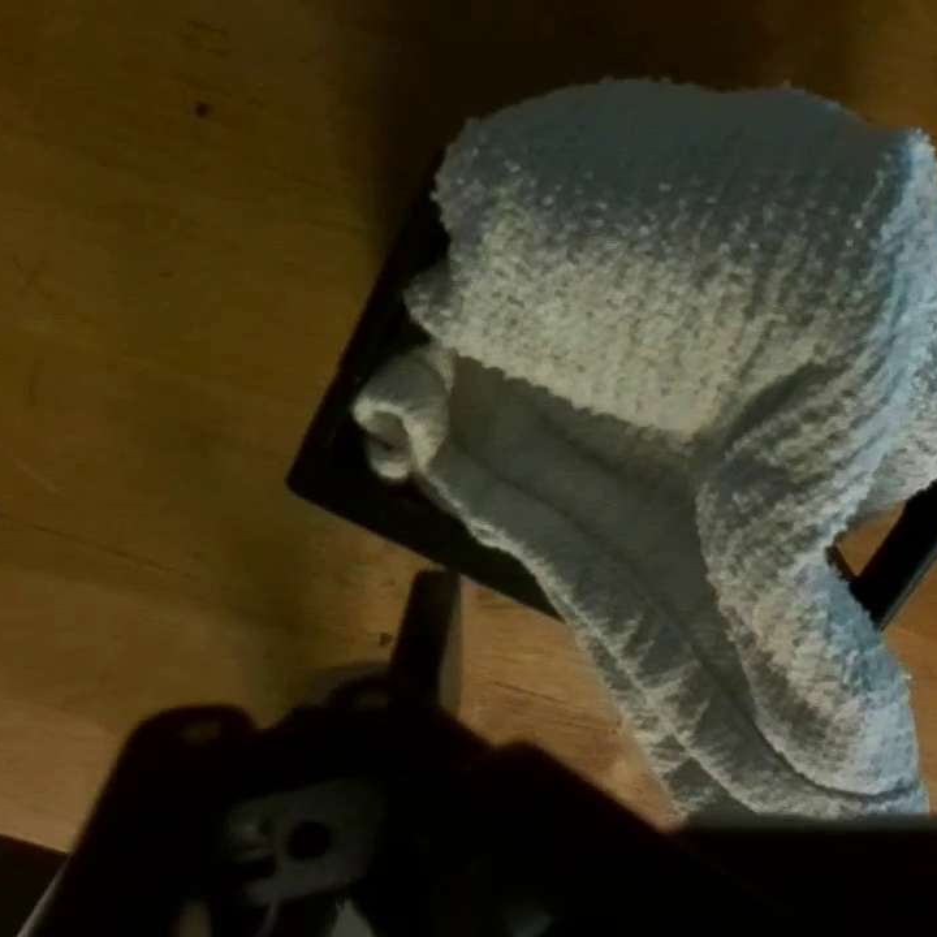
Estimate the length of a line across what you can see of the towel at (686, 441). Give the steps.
True size: about 12.1 cm
Edges: (367, 386), (929, 484)
Size in the image = sqrt((929 - 367)^2 + (484 - 386)^2) = 570 px
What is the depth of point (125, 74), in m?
0.301
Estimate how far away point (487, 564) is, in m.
0.218
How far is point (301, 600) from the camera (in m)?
0.367
